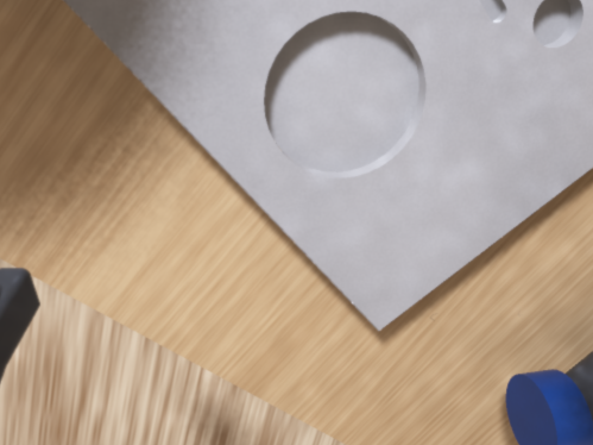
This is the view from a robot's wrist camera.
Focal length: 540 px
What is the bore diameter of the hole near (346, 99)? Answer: roughly 4.7 centimetres
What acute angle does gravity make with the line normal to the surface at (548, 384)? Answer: roughly 88 deg
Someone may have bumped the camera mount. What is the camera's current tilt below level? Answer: roughly 63 deg
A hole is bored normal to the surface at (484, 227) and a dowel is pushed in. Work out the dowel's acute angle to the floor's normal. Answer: roughly 0 deg
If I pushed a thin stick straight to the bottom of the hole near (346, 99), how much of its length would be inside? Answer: roughly 0.5 centimetres
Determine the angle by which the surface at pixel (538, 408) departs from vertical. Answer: roughly 0 deg
